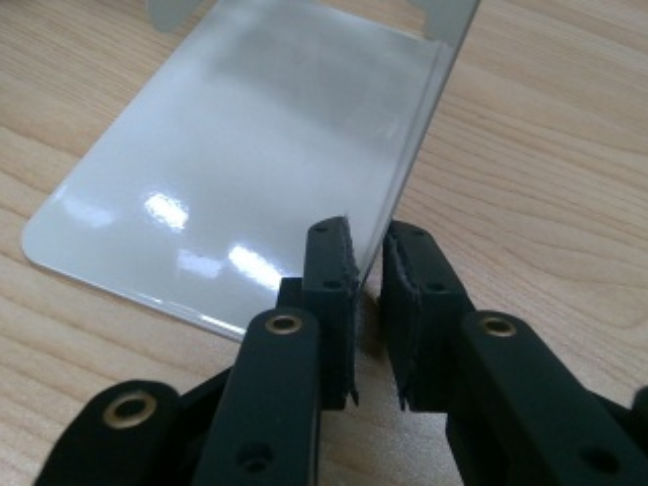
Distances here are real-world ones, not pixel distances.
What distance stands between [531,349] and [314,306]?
0.03 metres

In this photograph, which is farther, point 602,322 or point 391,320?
point 602,322

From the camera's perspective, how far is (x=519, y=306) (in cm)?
11.7

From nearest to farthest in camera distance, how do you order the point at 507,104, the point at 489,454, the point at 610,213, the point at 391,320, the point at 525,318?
the point at 489,454 < the point at 391,320 < the point at 525,318 < the point at 610,213 < the point at 507,104

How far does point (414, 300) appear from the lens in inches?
2.95

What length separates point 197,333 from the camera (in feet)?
0.35

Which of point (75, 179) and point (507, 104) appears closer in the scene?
point (75, 179)

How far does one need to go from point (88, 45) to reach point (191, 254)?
9.6cm

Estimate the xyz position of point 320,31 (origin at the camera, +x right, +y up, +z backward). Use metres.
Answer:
(-0.001, 0.082, -0.170)

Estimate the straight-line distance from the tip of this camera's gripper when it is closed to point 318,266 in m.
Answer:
0.03

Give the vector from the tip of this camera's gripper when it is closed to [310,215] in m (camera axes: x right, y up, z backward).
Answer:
(-0.014, 0.016, -0.013)

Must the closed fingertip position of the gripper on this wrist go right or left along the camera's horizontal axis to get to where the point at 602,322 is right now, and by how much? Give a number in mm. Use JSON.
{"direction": "right", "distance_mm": 65}

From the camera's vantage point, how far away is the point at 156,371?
10.0cm

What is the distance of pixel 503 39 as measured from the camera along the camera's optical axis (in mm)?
179

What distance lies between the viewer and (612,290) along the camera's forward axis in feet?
0.40

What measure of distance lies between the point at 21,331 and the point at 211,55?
10.8 centimetres

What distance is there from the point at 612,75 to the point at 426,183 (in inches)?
4.10

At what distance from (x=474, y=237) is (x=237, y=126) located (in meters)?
0.08

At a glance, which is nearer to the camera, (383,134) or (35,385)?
(35,385)

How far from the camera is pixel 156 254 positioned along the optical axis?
115 mm

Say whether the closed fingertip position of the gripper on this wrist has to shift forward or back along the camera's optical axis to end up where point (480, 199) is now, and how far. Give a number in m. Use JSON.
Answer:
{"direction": "forward", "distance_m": 0.022}

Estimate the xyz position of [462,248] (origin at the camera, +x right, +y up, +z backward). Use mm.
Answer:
(39, -1, -125)

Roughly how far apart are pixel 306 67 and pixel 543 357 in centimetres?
13.0

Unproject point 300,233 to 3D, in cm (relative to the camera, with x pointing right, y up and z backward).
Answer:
(-0.6, 0.3, -12.2)

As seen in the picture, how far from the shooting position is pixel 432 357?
76mm

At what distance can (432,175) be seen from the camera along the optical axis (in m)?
0.14

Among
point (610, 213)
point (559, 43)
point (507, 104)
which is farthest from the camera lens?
point (559, 43)
